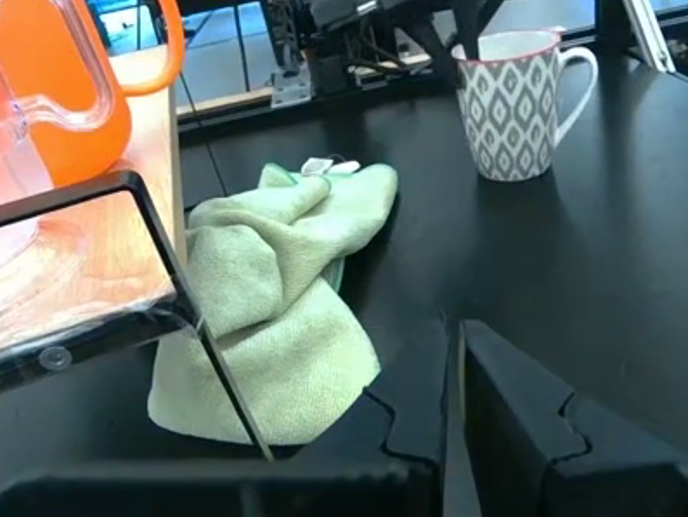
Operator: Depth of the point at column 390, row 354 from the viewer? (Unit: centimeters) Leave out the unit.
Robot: 32.8
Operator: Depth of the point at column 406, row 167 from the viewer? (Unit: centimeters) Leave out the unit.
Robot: 52.5
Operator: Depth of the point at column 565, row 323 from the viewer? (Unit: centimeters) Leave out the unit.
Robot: 31.4
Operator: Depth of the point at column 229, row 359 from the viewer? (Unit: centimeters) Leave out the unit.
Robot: 28.1
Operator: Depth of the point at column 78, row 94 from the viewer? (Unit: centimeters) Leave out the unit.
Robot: 18.0
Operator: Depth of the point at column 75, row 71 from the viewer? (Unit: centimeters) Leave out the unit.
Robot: 17.8
